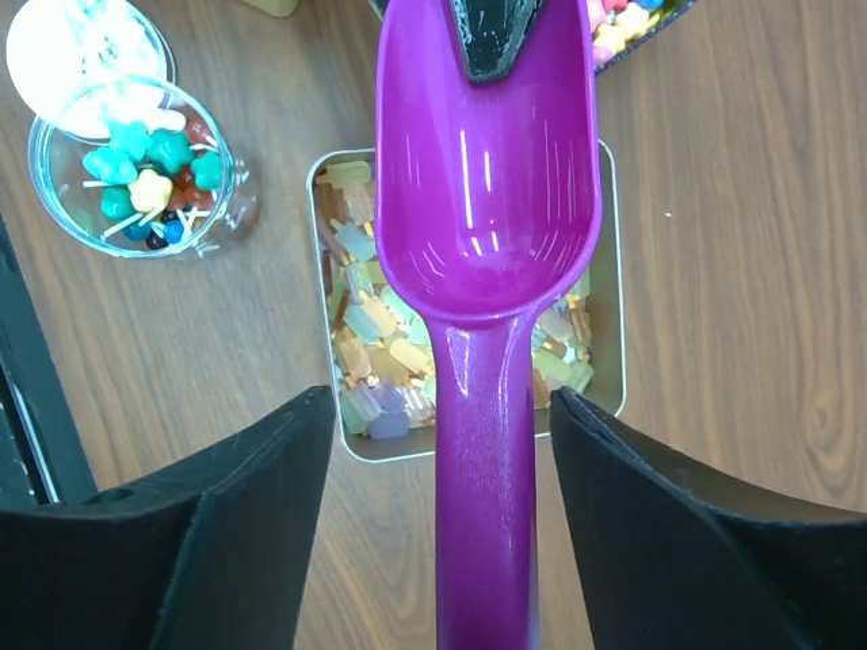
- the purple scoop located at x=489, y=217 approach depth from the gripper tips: 4.3 cm
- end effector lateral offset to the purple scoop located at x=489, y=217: right by 1.4 cm
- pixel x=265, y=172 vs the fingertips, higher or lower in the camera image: higher
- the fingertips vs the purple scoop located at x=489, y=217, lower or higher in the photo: lower
